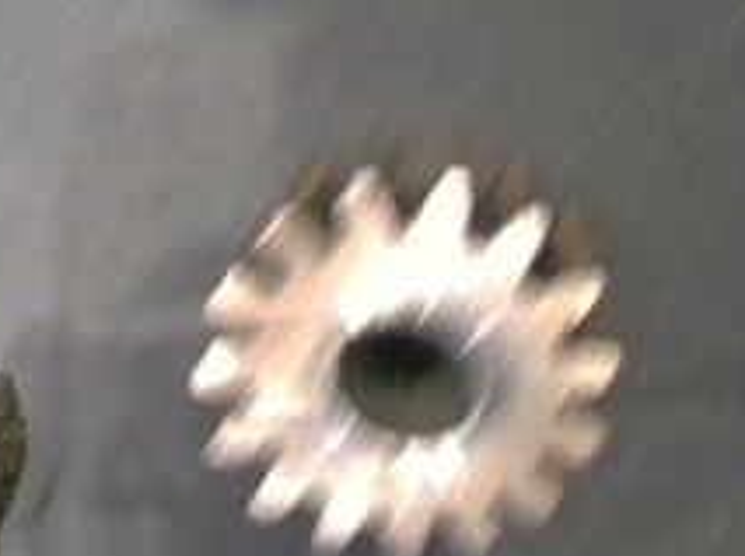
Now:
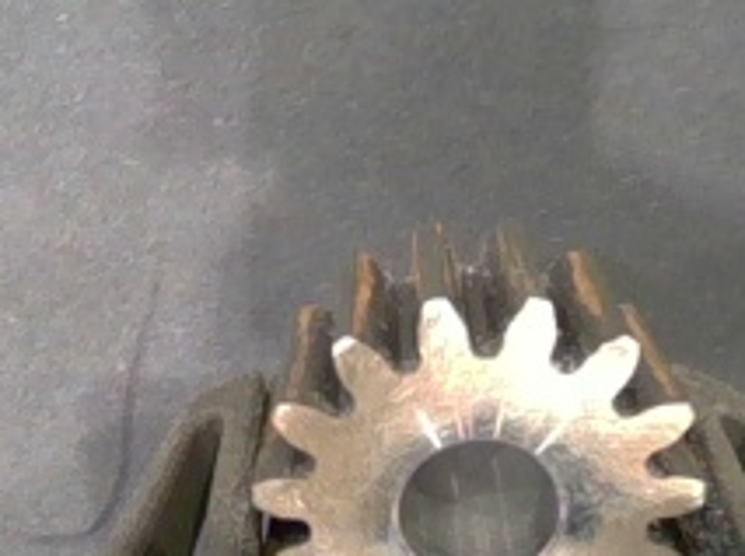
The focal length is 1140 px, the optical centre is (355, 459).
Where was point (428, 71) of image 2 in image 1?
out of view
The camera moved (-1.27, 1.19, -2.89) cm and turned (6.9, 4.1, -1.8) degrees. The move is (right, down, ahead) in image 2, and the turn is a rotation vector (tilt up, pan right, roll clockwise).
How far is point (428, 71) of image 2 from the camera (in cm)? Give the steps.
In image 1: out of view, so can't triangulate
Estimated depth ~ 15.4 cm
